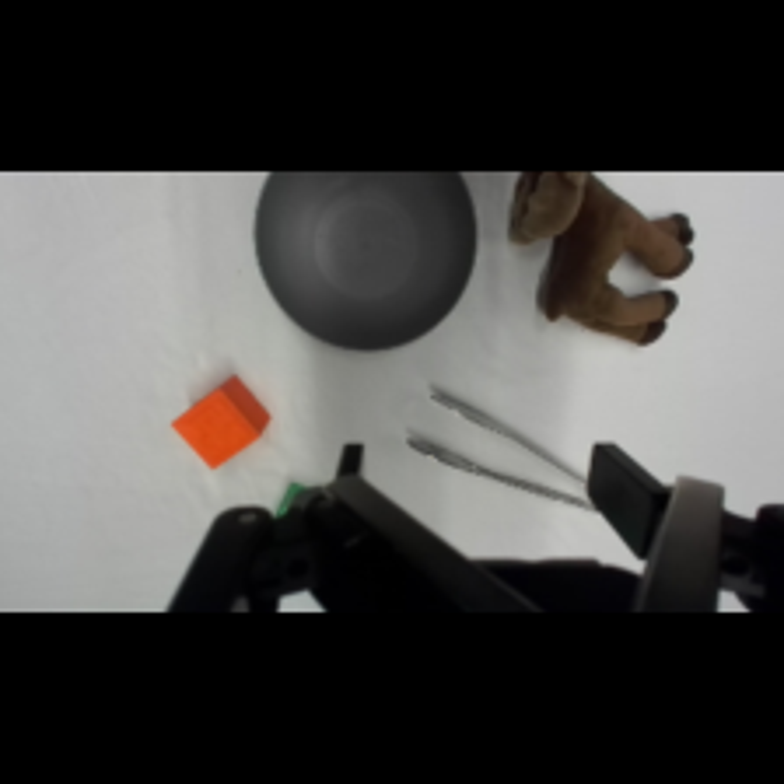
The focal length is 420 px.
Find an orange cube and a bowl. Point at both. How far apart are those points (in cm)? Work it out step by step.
Orange cube: pixel (222, 421), depth ~ 37.7 cm
Bowl: pixel (365, 257), depth ~ 39.3 cm
Difference across the image ~ 19.8 cm
Depth difference = 39.3 - 37.7 = 1.6 cm
Distance = sqrt(difference across the image**2 + depth difference**2) = sqrt(19.8**2 + 1.6**2) = 19.9 cm
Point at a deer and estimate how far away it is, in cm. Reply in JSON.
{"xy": [596, 264], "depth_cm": 36.4}
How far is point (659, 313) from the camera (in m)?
0.388
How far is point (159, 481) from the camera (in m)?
0.436
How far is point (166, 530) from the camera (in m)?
0.451
